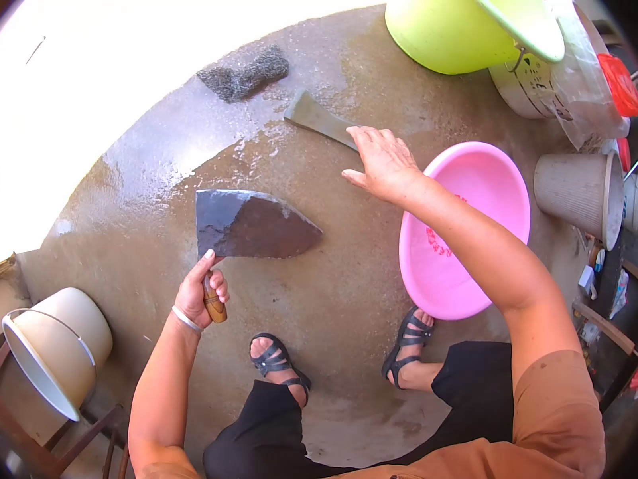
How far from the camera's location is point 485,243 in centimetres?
23.1

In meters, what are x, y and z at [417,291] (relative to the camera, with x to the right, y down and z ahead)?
(0.187, 0.097, 0.429)

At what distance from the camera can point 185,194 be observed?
17.53 inches

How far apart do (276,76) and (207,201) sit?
0.274m

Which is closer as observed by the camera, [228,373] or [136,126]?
[136,126]

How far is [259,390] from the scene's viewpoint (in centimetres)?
35.9

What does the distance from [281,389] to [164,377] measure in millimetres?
228

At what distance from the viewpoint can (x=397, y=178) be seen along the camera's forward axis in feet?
0.975

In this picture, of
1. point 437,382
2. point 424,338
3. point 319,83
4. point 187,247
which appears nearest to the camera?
point 437,382

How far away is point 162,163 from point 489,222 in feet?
1.889

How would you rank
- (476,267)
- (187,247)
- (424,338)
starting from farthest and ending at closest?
(424,338) → (187,247) → (476,267)

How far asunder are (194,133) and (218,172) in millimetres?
103

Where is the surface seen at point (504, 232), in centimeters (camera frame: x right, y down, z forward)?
(21.9, -1.0, 22.7)

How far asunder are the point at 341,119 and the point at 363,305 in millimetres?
411

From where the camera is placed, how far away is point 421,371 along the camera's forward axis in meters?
0.468

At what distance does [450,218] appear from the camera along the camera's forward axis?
25.7cm

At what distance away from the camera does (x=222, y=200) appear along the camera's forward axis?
38.9 cm

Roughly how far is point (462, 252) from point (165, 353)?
1.370 ft

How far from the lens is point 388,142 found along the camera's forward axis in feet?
1.075

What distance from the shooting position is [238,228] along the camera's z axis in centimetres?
39.8

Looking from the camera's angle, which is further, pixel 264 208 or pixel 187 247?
pixel 187 247

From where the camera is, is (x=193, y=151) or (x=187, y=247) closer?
(x=193, y=151)

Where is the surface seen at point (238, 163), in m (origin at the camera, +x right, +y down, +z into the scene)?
(-0.156, -0.149, 0.443)
